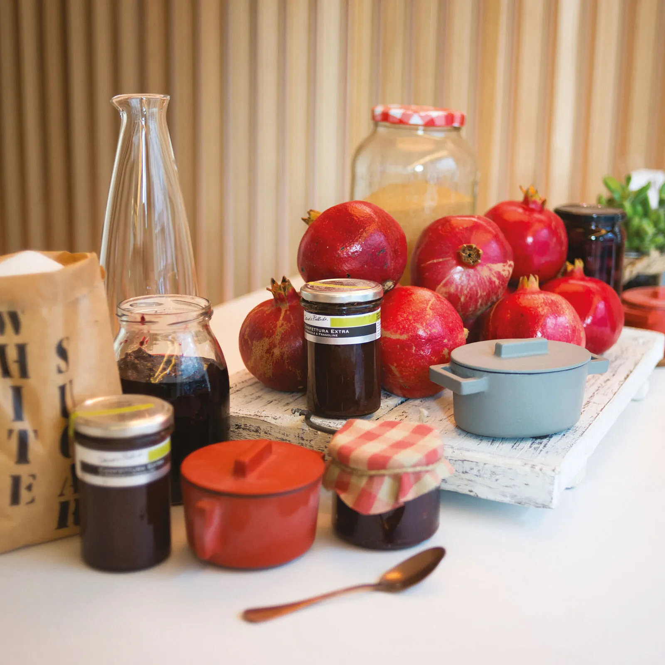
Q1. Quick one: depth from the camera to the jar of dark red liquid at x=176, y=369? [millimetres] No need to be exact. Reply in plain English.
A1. The picture puts the jar of dark red liquid at x=176, y=369 at a depth of 920 millimeters.

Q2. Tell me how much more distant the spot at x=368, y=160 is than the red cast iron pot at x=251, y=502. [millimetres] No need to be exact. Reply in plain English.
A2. Taking the red cast iron pot at x=251, y=502 as the reference, the spot at x=368, y=160 is farther away by 610 millimeters.

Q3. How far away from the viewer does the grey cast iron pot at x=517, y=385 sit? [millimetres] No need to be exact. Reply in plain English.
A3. Relative to the camera, the grey cast iron pot at x=517, y=385 sits at a depth of 939 millimeters.

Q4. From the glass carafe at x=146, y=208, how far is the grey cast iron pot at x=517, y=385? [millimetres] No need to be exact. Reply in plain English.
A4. The 3D distance between the glass carafe at x=146, y=208 and the grey cast iron pot at x=517, y=385 comes to 377 millimeters.

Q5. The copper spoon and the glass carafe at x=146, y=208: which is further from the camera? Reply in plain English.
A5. Ranking the copper spoon and the glass carafe at x=146, y=208 by depth, the farther comes out as the glass carafe.

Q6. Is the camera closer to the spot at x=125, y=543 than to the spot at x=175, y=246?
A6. Yes.

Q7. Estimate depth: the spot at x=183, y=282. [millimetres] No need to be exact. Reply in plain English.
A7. The range from the camera to the spot at x=183, y=282 is 1097 millimeters.

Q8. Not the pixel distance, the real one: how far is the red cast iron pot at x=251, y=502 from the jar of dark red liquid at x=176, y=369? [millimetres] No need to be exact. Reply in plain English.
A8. The vector from the red cast iron pot at x=251, y=502 to the jar of dark red liquid at x=176, y=369 has a length of 154 millimeters.

